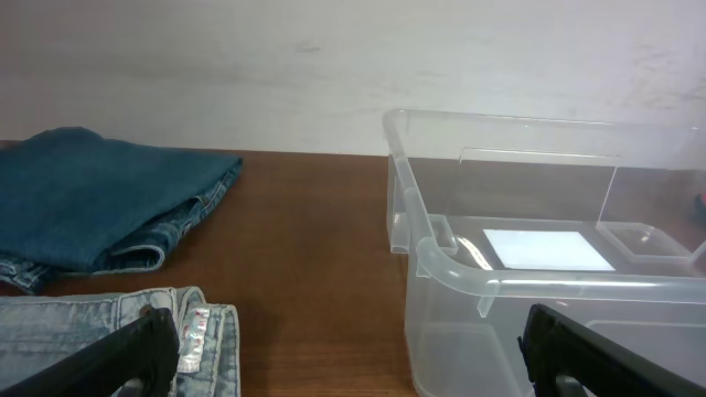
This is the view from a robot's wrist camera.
Is the container located at <545, 215> situated farther than 200 millimeters from the tips of the gripper's fingers, straight-line?
=> Yes
Determine whether the blue garment located at <104, 197> must be displaced right or left in the image frame to align with the gripper.
=> Right
